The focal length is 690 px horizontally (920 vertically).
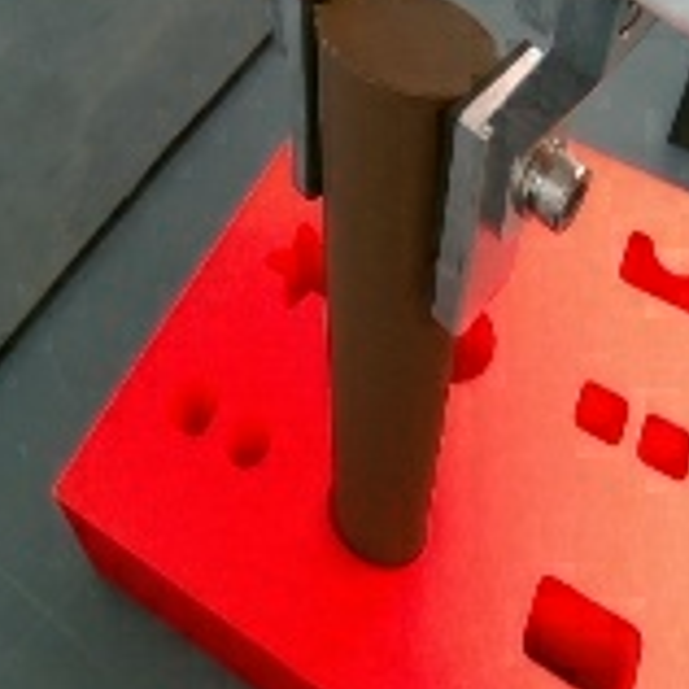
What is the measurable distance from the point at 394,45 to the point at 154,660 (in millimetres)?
212

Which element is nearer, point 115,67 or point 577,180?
point 577,180

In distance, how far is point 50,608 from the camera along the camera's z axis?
27.7 cm

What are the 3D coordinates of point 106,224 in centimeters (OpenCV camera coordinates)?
(-13.1, -5.0, 37.8)

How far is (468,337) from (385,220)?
6.64 inches

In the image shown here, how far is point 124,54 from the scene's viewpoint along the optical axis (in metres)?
0.383

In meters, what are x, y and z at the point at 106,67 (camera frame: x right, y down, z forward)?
(-0.130, -0.114, 0.376)

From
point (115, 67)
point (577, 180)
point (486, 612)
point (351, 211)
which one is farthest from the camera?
point (115, 67)

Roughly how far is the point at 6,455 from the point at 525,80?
0.921ft

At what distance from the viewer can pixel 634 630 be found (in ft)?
0.726

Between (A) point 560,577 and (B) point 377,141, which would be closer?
(B) point 377,141

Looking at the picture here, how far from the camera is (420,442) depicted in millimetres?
188

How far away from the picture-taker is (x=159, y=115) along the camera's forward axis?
0.396m

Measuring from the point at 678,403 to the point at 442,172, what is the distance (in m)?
0.177

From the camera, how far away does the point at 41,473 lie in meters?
0.306

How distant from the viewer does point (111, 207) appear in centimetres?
37.4

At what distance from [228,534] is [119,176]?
202mm

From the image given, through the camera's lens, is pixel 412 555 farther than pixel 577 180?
Yes

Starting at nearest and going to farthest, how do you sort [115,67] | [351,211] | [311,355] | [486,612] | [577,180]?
[577,180] < [351,211] < [486,612] < [311,355] < [115,67]

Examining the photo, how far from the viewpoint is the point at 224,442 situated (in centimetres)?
25.7

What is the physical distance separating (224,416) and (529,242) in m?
0.144

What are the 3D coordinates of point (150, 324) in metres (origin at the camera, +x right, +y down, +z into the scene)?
(-0.097, -0.007, 0.345)

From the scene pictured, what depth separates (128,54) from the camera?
15.16 inches
